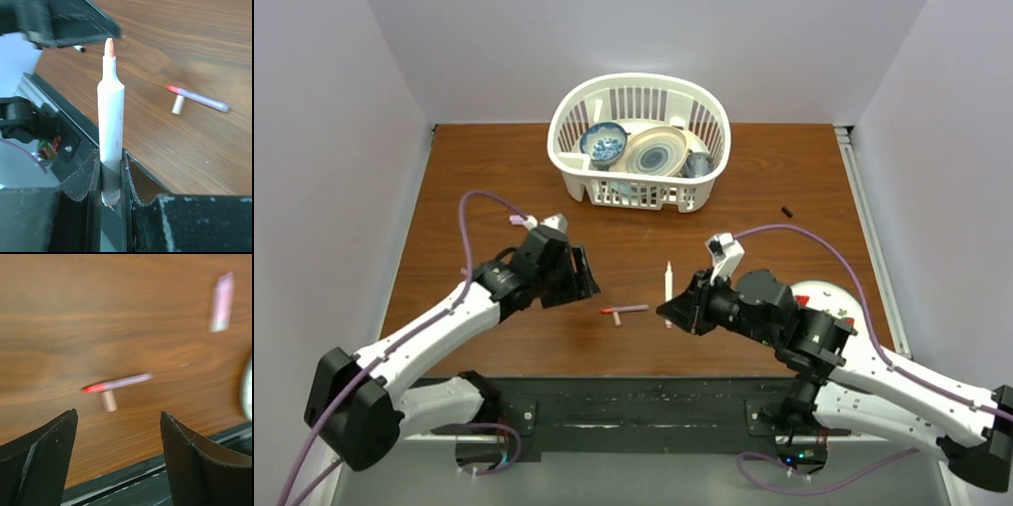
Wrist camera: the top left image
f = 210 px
i need the depth for the white pen located at column 111, row 116 -> 102 mm
Could you figure out which of the surface at column 146, row 36 and the surface at column 74, row 102 is farther away? -> The surface at column 74, row 102
Out of the surface at column 139, row 121 and the surface at column 201, row 89, which one is the farther away? -> The surface at column 139, row 121
What is the distance between the camera and the surface at column 10, row 104? -> 407 mm
Identify whichever of the surface at column 211, row 74 and the surface at column 80, row 20 lies farther from the camera. -> The surface at column 211, row 74
how far the white pen located at column 111, row 116 from the surface at column 201, row 89 -> 266 mm
The surface at column 10, row 104 to the surface at column 211, row 74, how far? -> 379 mm
